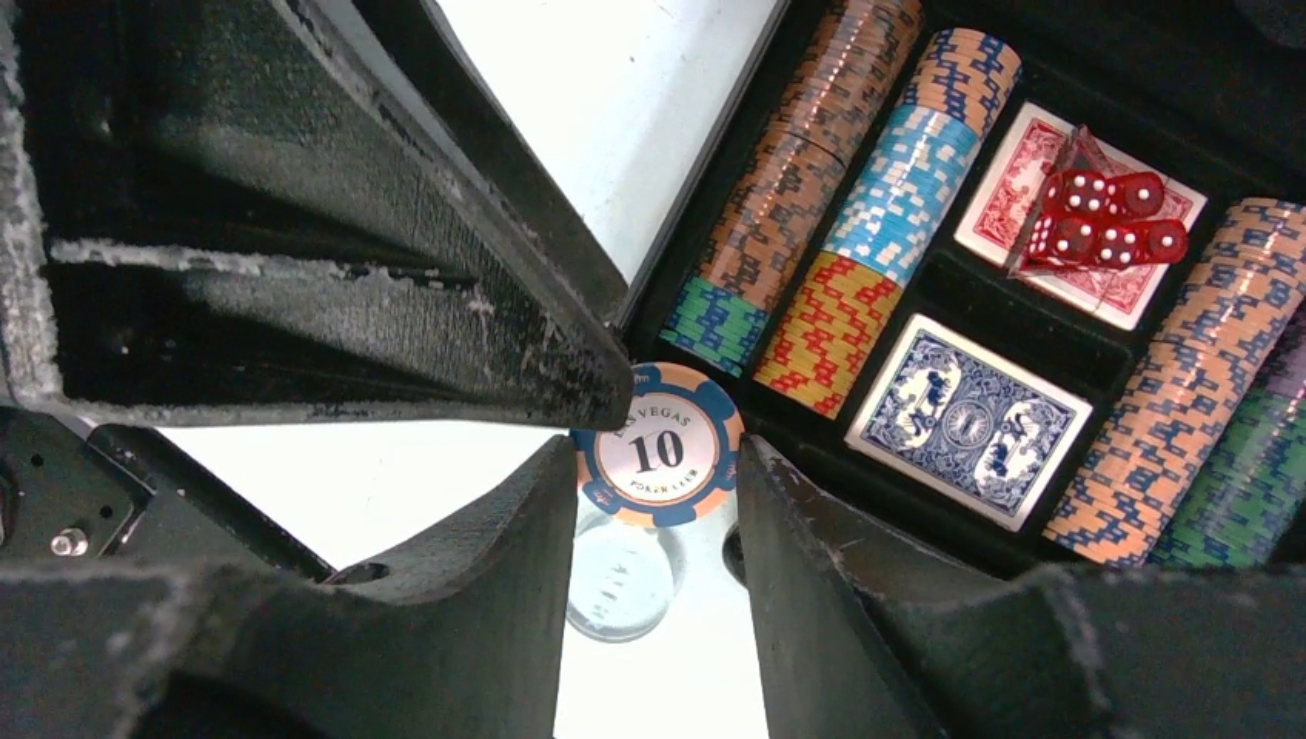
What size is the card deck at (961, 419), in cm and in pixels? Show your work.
True size: about 9.0 cm
Edges: (878, 376), (1054, 469)
Size in the image = sqrt((1054 - 878)^2 + (469 - 376)^2) = 199 px
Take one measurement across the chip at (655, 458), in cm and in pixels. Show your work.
True size: about 4.0 cm
Edges: (605, 511), (723, 390)
Size in the image = sqrt((723 - 605)^2 + (511 - 390)^2) = 169 px
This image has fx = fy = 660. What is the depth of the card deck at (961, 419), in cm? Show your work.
Depth = focal length * true size / size in the image = 660 * 9.0 / 199 = 29.8 cm
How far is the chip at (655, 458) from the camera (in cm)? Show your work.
Depth = focal length * true size / size in the image = 660 * 4.0 / 169 = 15.6 cm
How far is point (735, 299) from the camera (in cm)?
26.8
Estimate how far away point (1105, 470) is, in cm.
28.4
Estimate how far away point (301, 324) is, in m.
0.100
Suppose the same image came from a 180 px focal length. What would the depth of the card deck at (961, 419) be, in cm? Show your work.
Depth = focal length * true size / size in the image = 180 * 9.0 / 199 = 8.1 cm
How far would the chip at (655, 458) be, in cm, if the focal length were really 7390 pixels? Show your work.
Depth = focal length * true size / size in the image = 7390 * 4.0 / 169 = 174.9 cm
